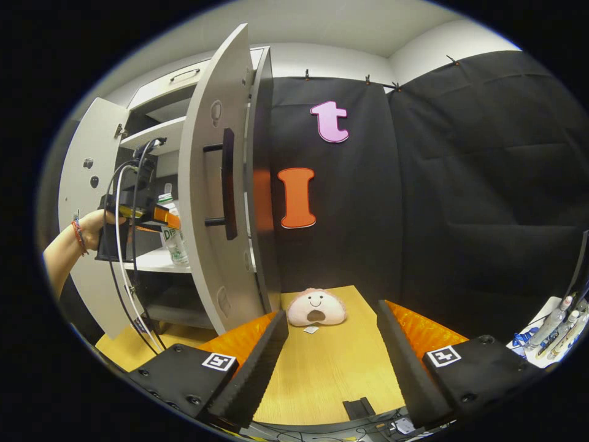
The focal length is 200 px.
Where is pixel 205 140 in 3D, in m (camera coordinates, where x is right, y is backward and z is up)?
(-0.115, -0.205, 0.112)

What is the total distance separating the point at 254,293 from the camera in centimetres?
41.8

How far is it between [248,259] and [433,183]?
0.84 metres

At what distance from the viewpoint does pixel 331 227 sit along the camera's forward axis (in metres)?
0.88

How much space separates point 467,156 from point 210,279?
92.4cm

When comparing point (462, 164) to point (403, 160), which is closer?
point (462, 164)

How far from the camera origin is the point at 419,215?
79.9 centimetres

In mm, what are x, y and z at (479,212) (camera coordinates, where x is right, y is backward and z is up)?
(716, -504, 45)

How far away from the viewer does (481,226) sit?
0.50 meters

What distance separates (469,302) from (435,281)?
8.81 inches

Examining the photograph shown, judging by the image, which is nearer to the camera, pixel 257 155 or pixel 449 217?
pixel 257 155

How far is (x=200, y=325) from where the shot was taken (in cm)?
45.6

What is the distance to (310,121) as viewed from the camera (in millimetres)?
841

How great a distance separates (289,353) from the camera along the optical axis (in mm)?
478

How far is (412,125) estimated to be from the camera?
747mm

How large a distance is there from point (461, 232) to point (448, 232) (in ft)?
0.22

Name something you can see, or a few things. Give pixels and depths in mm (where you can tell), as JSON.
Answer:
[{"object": "table", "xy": [327, 374]}, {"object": "pink plush toy", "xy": [315, 308], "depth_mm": 603}]

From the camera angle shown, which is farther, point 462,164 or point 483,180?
point 462,164
